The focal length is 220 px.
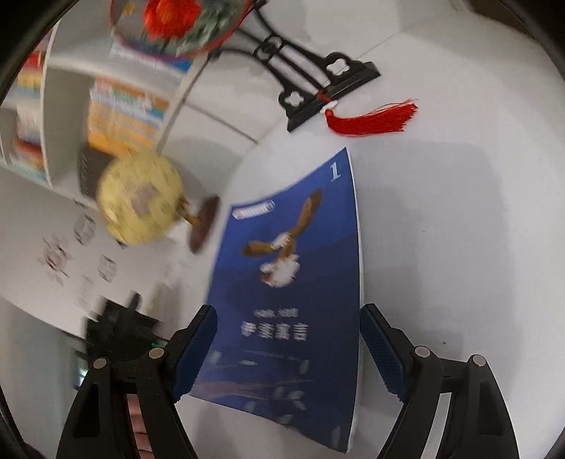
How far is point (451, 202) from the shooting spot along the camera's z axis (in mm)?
97

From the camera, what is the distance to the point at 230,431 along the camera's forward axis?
0.174m

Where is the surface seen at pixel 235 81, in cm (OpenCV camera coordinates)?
(-8.2, -27.7, 27.0)

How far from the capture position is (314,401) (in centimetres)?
11.4

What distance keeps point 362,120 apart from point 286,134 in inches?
6.25

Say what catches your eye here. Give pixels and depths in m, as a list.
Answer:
- yellow globe (141, 201): 0.301 m
- black stand (318, 88): 0.222 m
- white tabletop (459, 230): 0.090 m

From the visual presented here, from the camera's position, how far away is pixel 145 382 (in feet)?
0.166

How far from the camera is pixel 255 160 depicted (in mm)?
363

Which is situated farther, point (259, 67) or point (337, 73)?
point (259, 67)

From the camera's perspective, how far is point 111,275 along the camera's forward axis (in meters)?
1.321

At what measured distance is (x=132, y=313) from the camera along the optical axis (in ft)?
0.489

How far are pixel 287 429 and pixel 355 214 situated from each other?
0.561 feet

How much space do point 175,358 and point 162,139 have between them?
0.454 metres

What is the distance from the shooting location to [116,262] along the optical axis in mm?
1378

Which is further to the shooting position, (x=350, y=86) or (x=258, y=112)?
(x=258, y=112)

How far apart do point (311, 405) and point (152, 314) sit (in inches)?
18.16

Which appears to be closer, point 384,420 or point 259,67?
point 384,420

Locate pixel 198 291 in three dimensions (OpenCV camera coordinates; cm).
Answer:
(-15.6, 7.5, 36.4)
